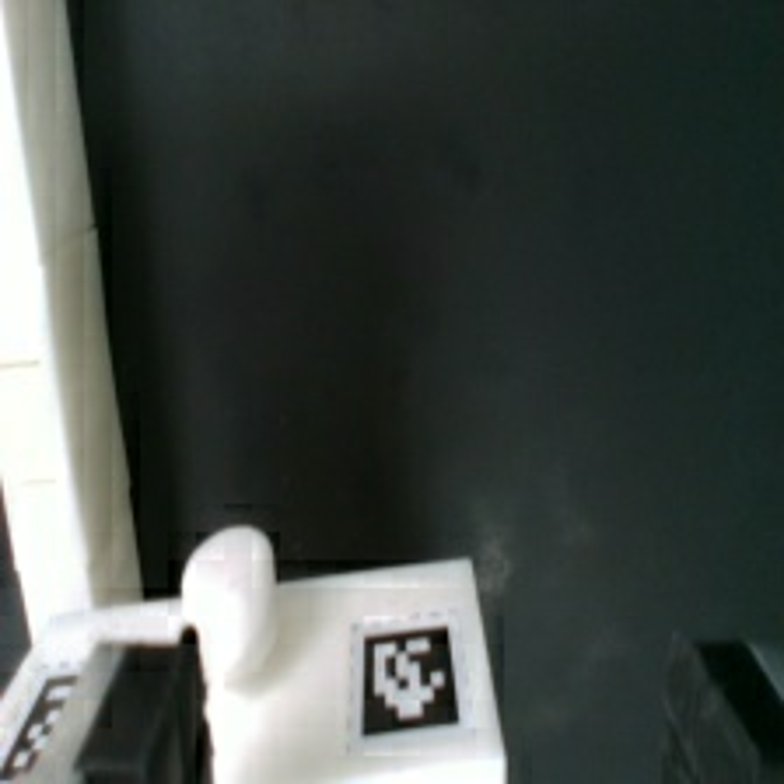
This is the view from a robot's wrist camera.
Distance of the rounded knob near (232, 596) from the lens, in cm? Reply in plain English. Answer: The camera sees the rounded knob near (232, 596) at a depth of 11.4 cm.
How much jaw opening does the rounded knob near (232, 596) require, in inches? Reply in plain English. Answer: The estimated width of the rounded knob near (232, 596) is 0.7 in.
